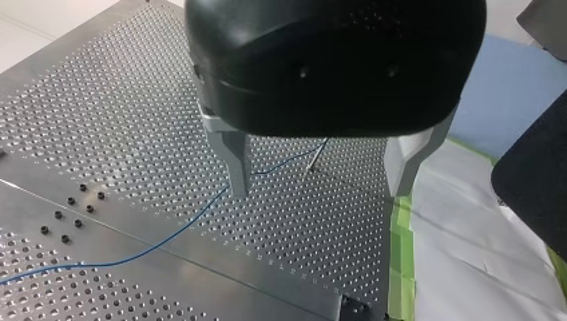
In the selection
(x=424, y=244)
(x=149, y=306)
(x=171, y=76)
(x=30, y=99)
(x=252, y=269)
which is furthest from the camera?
(x=171, y=76)

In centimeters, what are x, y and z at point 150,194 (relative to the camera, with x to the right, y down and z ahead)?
(-22.7, 3.5, 67.1)

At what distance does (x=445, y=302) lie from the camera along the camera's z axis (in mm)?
747

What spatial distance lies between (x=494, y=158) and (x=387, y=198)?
20.47 inches

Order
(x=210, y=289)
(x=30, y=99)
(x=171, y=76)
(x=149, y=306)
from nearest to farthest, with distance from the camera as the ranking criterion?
(x=149, y=306)
(x=210, y=289)
(x=30, y=99)
(x=171, y=76)

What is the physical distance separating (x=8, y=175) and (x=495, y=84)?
1.363 metres

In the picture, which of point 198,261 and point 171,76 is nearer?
point 198,261

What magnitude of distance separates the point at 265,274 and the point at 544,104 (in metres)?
1.172

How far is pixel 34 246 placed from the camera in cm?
54.7

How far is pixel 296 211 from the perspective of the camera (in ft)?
2.497

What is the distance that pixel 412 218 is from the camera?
0.872 m

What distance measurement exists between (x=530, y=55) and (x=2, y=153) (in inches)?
60.32

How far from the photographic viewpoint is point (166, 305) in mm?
558

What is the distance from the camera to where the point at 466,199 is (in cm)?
101.3

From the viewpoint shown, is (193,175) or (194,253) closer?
(194,253)

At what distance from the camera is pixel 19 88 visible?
72.3 cm

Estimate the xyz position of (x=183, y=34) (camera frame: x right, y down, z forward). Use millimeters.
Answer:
(-265, -354, 1037)

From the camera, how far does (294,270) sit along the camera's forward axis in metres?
0.670

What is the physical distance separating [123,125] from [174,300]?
1.170 feet

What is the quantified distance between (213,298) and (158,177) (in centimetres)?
23.8

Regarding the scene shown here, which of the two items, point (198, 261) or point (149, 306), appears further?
point (198, 261)

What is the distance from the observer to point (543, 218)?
988 millimetres

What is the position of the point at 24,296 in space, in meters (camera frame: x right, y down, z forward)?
(-0.325, 0.152, 0.502)
